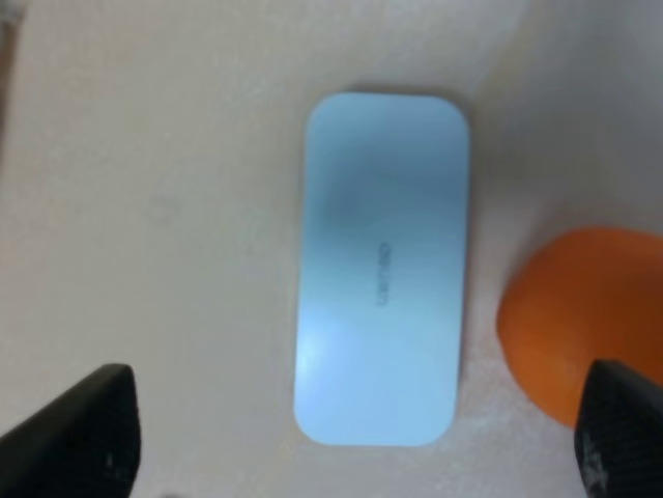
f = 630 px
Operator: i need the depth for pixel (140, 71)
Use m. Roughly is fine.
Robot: 0.21 m
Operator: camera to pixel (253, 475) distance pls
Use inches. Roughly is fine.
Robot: 8 in
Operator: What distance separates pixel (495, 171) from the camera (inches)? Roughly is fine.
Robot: 8 in
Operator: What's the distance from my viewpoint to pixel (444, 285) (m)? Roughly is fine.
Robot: 0.20 m
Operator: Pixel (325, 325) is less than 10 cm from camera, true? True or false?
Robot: false
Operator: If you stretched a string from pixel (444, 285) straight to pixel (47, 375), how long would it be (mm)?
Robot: 134 mm
